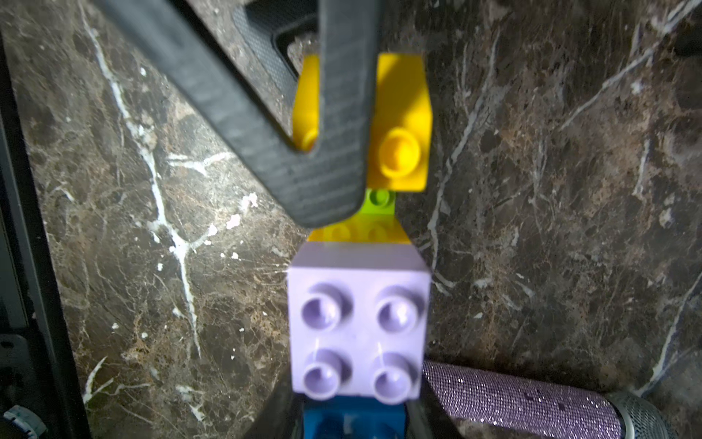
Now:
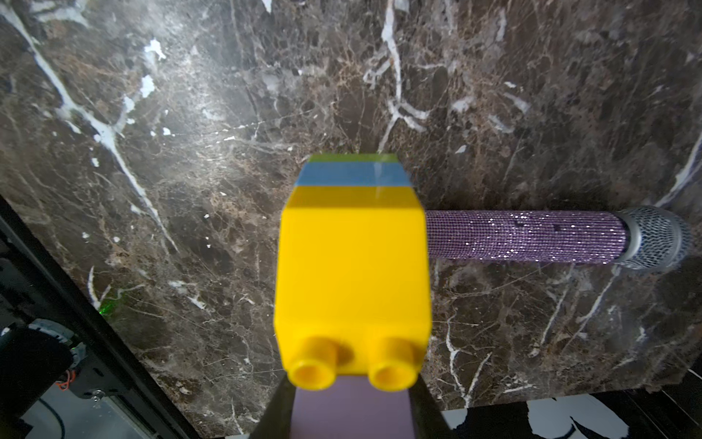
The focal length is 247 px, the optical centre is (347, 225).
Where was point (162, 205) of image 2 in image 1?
[204, 313]
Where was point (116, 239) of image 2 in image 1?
[144, 335]
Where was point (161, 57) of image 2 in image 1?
[254, 205]
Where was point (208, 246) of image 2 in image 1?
[232, 357]
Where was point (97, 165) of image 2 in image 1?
[160, 269]
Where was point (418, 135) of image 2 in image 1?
[444, 298]
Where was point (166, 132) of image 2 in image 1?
[234, 256]
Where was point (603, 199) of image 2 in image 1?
[595, 378]
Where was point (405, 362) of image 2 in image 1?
moved
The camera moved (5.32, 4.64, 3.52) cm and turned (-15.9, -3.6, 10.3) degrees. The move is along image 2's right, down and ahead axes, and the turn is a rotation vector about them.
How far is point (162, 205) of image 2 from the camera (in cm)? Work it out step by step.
Match in image 1: (204, 313)
Lens distortion: small
Corrected for the turn = (204, 313) rotated by (15.9, 3.6, -10.3) degrees = (243, 260)
Parallax in x = 243 − 162 = 81 px
Pixels from centre = 243 − 347 = -104 px
Depth = (focal length × move right − pixels from centre × move ahead) ÷ parallax = (247 × 5.32 − (-104) × 3.52) ÷ 81 = (1314.04 − (-366.08)) ÷ 81 = 1680.12 ÷ 81 = 20.7 cm
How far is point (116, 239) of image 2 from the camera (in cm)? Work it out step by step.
Match in image 1: (144, 335)
Lens distortion: small, but non-square pixels can throw off triangulation
Depth by eye ≈ 22.8 cm
